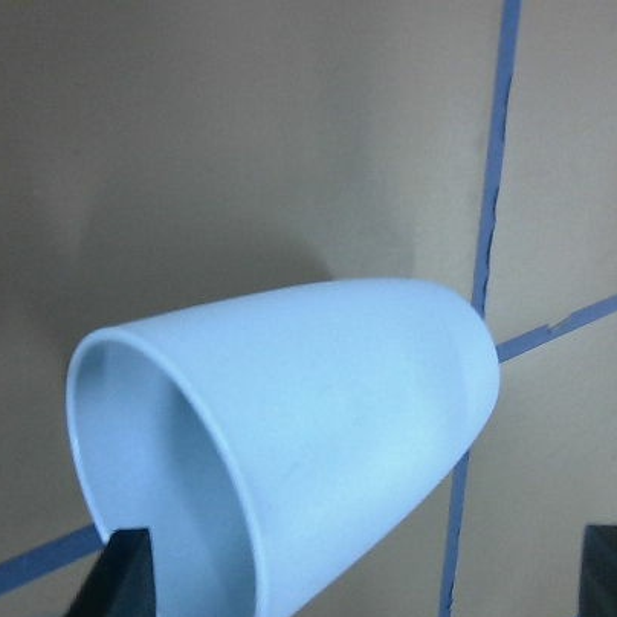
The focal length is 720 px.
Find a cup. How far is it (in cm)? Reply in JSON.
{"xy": [269, 428], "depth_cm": 14.5}
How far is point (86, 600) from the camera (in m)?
0.114
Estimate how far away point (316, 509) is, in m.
0.152
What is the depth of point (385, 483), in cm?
16.9
